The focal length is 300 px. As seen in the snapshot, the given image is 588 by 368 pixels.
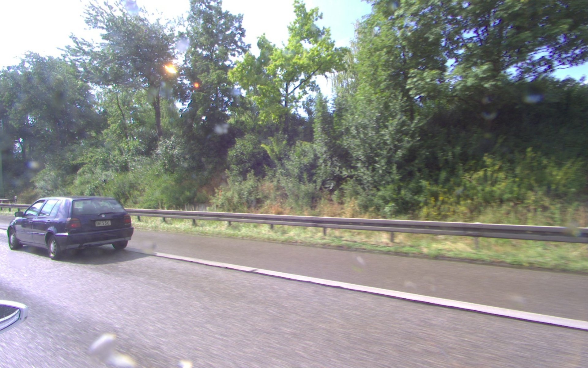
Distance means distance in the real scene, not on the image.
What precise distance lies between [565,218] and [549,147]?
3.45 meters

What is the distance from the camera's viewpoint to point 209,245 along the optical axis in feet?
28.3

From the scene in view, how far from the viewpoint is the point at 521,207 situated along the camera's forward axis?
31.3ft

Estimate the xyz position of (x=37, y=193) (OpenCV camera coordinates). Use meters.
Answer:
(-25.15, 0.38, 29.39)

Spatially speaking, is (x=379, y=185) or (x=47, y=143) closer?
(x=379, y=185)

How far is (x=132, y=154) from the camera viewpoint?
2609 cm

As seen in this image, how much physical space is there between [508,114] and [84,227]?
15.5 m

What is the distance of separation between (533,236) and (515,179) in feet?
15.4

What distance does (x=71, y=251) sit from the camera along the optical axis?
7576 mm

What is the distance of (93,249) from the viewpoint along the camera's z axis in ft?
26.2

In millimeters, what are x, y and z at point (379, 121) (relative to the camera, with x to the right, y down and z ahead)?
(3385, -2607, 11955)

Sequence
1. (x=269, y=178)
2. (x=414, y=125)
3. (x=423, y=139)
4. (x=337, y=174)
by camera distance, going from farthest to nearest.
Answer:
(x=269, y=178)
(x=337, y=174)
(x=423, y=139)
(x=414, y=125)

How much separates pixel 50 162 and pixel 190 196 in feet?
90.2

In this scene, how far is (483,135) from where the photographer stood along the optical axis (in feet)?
37.3

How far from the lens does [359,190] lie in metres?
12.1

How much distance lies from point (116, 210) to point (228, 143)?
13.6m

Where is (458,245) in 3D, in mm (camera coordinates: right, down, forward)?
(4159, 1352, 7633)

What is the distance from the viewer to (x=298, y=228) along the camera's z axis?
32.2ft

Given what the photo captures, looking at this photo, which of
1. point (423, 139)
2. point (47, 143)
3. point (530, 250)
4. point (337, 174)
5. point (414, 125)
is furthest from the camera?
point (47, 143)

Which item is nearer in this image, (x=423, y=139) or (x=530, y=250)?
(x=530, y=250)

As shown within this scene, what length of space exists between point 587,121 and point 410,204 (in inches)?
284

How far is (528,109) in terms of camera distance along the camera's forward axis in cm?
1209

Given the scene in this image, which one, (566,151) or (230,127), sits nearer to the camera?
(566,151)
